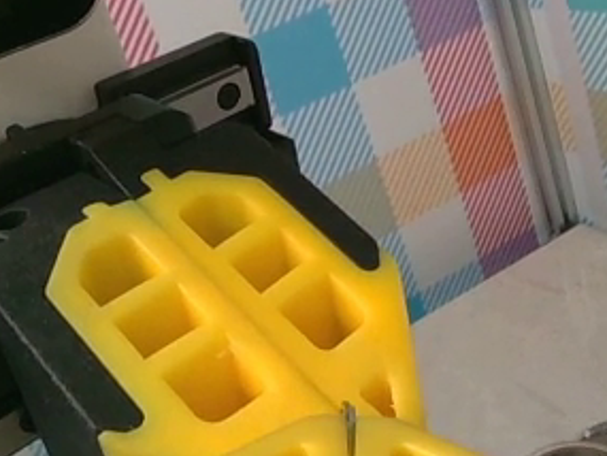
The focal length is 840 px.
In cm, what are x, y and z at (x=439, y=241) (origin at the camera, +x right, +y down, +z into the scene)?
(15.8, 1.5, 96.8)

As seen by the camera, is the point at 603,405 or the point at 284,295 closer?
the point at 284,295

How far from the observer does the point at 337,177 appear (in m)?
0.890

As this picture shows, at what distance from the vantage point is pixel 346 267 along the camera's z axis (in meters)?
0.126

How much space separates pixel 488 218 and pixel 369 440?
928 mm

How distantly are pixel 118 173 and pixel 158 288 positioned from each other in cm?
2.5

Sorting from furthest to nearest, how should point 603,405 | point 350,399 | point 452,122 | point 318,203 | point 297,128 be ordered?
point 452,122
point 297,128
point 603,405
point 318,203
point 350,399

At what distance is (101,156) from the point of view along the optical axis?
13.7 centimetres

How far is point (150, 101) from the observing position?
0.496 feet

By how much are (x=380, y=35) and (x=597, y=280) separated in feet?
1.109

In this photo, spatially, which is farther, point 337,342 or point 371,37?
point 371,37

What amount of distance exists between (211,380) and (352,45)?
772 millimetres

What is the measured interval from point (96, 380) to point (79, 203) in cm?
3.4

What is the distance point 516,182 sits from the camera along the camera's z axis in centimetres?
99.0

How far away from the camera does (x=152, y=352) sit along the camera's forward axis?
0.389 ft

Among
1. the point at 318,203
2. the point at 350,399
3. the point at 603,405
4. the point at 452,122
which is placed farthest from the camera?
the point at 452,122

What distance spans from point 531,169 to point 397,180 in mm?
181

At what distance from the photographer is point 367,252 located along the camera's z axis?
129mm

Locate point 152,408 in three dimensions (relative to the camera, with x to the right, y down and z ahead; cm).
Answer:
(-1.9, 2.2, 10.8)

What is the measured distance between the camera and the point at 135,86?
16.1cm

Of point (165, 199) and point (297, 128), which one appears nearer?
point (165, 199)

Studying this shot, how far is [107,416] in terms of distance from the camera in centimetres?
10.7

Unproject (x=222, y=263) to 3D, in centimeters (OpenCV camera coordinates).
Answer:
(-1.2, 0.5, 12.4)
